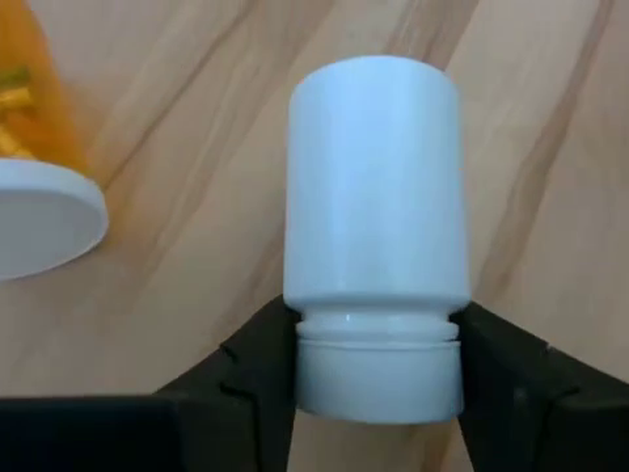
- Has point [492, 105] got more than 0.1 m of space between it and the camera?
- Yep
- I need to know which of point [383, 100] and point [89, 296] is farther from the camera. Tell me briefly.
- Point [89, 296] sits farther back.
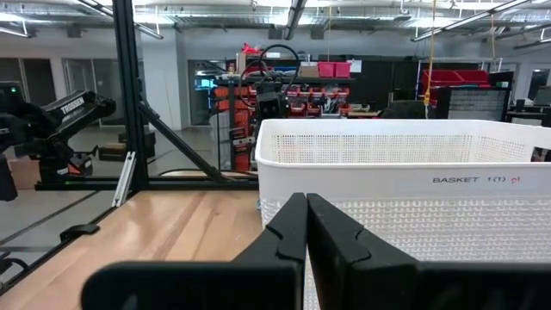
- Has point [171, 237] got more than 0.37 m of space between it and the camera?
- Yep
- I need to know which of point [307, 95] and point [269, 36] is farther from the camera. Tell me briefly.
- Point [269, 36] sits farther back.
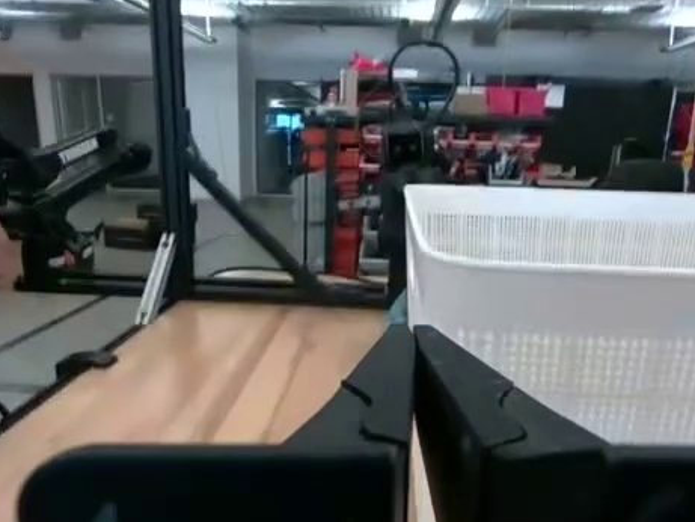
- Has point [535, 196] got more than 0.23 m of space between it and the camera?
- Yep
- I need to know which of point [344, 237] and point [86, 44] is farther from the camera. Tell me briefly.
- Point [86, 44] sits farther back.
